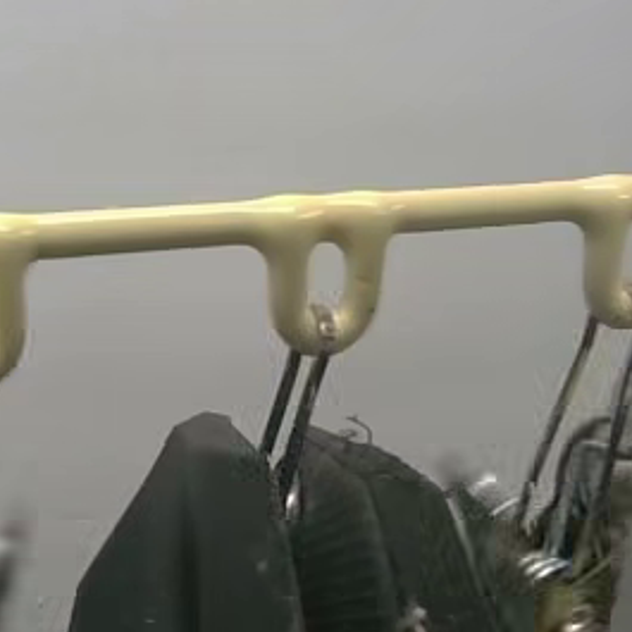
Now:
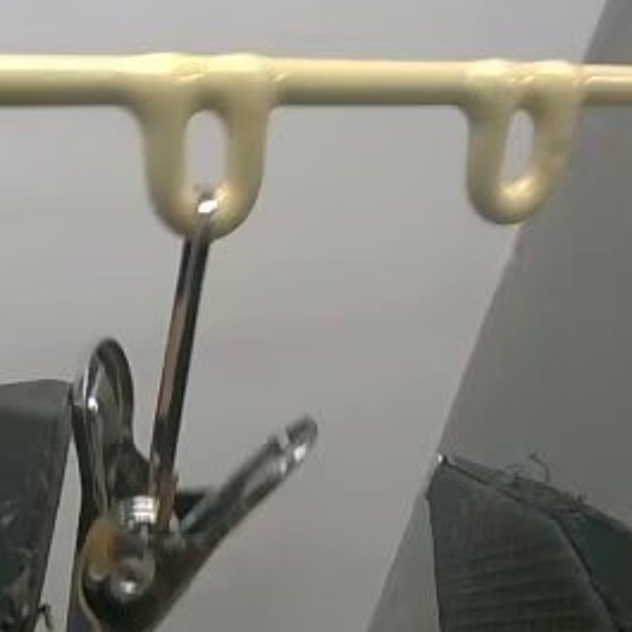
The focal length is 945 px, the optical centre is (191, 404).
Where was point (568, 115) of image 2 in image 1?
moved
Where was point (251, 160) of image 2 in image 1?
moved
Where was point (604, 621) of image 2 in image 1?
on the gripper
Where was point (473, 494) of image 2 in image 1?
on the gripper
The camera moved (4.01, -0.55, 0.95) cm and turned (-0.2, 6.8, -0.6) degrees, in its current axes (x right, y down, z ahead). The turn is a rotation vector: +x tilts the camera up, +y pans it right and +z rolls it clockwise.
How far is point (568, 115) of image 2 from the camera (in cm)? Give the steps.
Match in image 1: it moved, so can't triangulate
Estimated depth ≈ 13.5 cm
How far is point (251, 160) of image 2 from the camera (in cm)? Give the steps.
Match in image 1: it moved, so can't triangulate
Estimated depth ≈ 13.1 cm
